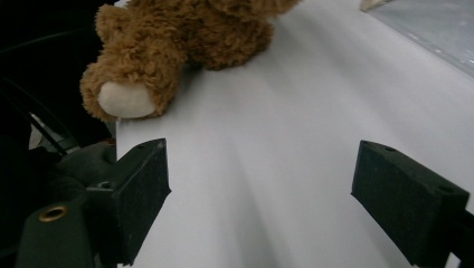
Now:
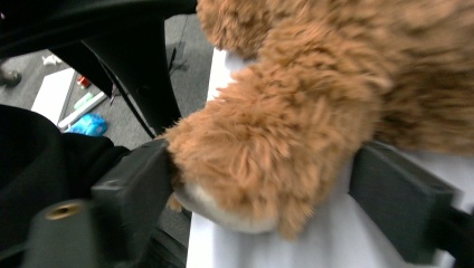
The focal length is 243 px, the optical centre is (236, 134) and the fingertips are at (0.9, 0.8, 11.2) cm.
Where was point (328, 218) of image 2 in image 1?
[179, 106]
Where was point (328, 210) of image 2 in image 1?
[177, 101]
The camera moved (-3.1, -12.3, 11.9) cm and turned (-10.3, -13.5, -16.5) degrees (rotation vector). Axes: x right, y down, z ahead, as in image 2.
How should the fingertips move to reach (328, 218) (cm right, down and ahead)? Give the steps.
Match in image 1: (179, 106)
Lens distortion: small
With the camera's turn undone = (179, 106) rotated by (10.3, 13.5, 16.5) degrees = (252, 55)
Disparity in y = 55 - 218 = -163 px
Pixels from centre = 55 - 134 = -79 px
Depth = (focal length · move down - pixels from centre · move ahead) / disparity = (243 · (-12.3) - (-79) · 11.9) / (-163) = (-2988.9 - (-940.1)) / (-163) = -2048.8 / (-163) = 12.6 cm
Right of the camera = (x - centre x) · depth / focal length = (328 - 236) · 12.6 / 243 = 4.8 cm
Down from the camera = (y - centre y) · depth / focal length = (218 - 134) · 12.6 / 243 = 4.4 cm
Offset = (right, down, depth) - fingertips = (4.8, 4.4, 12.6) - (0.9, 0.8, 11.2) = (3.9, 3.6, 1.4) cm
If I closed now, would that point be between the fingertips? no
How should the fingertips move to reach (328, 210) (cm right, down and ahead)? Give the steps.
Match in image 1: (177, 101)
Lens distortion: small
With the camera's turn undone = (177, 101) rotated by (10.3, 13.5, 16.5) degrees = (252, 49)
Disparity in y = 49 - 210 = -161 px
Pixels from centre = 49 - 134 = -85 px
Depth = (focal length · move down - pixels from centre · move ahead) / disparity = (243 · (-12.3) - (-85) · 11.9) / (-161) = (-2988.9 - (-1011.5)) / (-161) = -1977.4 / (-161) = 12.3 cm
Right of the camera = (x - centre x) · depth / focal length = (328 - 236) · 12.3 / 243 = 4.7 cm
Down from the camera = (y - centre y) · depth / focal length = (210 - 134) · 12.3 / 243 = 3.8 cm
Offset = (right, down, depth) - fingertips = (4.7, 3.8, 12.3) - (0.9, 0.8, 11.2) = (3.8, 3.0, 1.1) cm
If I closed now, would that point be between the fingertips? no
